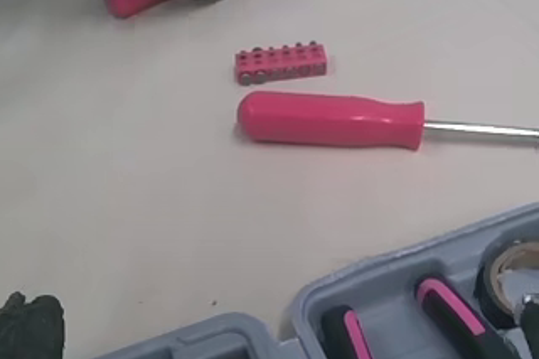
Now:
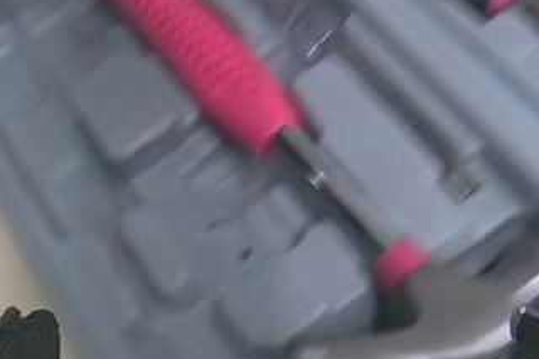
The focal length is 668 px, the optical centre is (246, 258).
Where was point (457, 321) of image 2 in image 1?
out of view
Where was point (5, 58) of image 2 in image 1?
out of view
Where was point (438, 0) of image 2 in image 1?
out of view
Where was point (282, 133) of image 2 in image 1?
out of view
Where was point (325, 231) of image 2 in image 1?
out of view
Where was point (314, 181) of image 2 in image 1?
out of view
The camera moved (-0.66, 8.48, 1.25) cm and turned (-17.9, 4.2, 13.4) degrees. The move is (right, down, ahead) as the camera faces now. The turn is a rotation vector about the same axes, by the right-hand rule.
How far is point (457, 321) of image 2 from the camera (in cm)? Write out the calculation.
Match in image 1: out of view, so can't triangulate
Depth ~ 14.8 cm
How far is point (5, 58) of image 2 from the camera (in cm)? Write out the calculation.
Match in image 1: out of view, so can't triangulate
Depth ~ 20.6 cm
